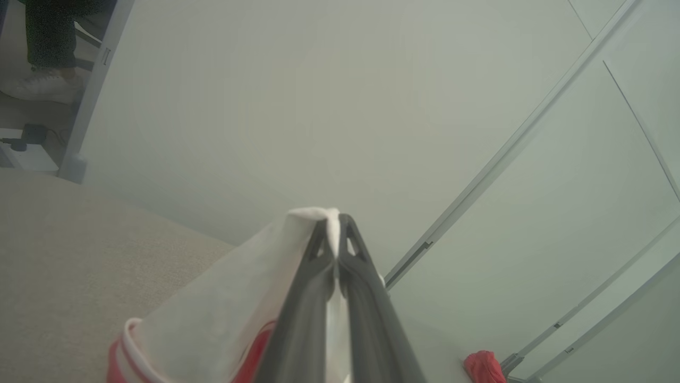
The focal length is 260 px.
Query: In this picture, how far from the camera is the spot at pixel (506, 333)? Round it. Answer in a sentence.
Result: The camera is separated from the spot at pixel (506, 333) by 125 centimetres.
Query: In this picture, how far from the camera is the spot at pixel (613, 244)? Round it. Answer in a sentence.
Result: The camera is separated from the spot at pixel (613, 244) by 107 centimetres.
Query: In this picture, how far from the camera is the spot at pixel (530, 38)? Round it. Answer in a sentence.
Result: The camera is separated from the spot at pixel (530, 38) by 64 centimetres.
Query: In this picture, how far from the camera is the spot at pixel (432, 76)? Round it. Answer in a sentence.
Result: The camera is separated from the spot at pixel (432, 76) by 65 centimetres.
